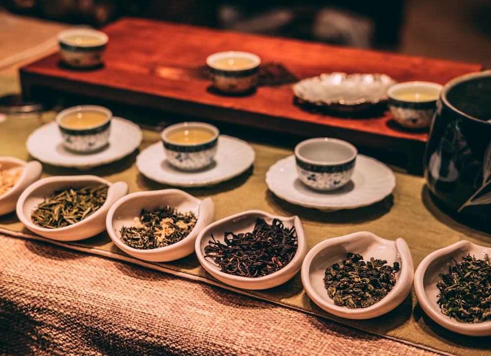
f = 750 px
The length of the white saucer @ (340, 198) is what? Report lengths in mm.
136
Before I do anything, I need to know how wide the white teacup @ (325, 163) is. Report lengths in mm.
63
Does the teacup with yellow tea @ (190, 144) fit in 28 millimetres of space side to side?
Nope
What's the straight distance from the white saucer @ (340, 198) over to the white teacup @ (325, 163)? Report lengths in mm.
46
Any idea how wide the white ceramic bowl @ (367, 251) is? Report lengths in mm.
103
